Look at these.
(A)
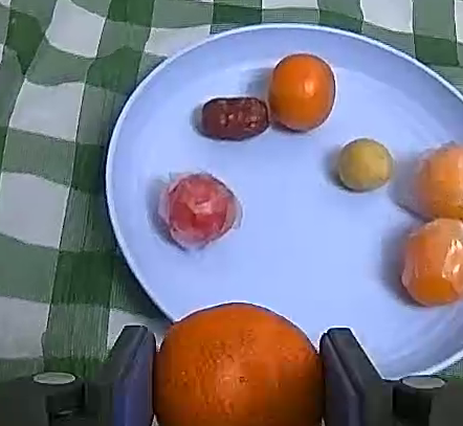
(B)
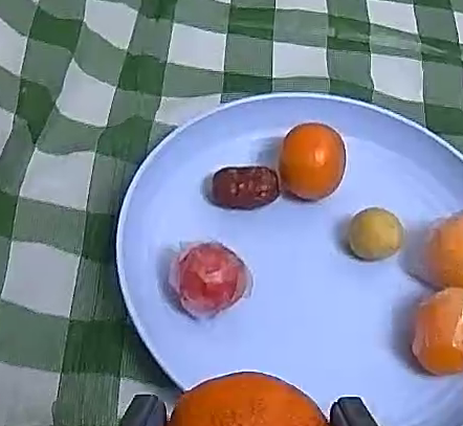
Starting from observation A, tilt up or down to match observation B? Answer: up
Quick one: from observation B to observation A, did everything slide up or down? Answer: up
